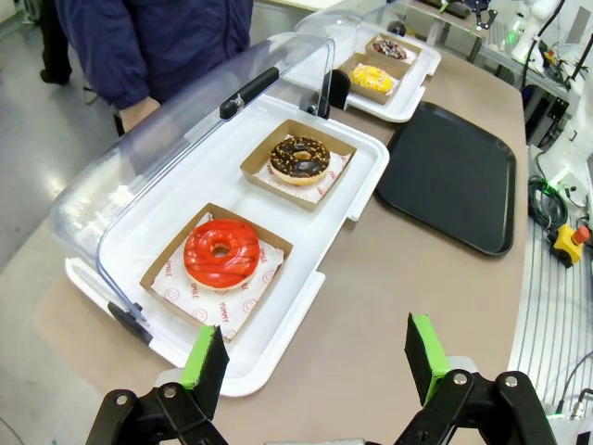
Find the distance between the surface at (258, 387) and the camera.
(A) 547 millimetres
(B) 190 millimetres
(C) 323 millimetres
(C)
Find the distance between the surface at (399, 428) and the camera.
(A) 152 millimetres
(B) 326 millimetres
(B)
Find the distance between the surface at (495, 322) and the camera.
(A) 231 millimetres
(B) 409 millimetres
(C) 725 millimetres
(B)
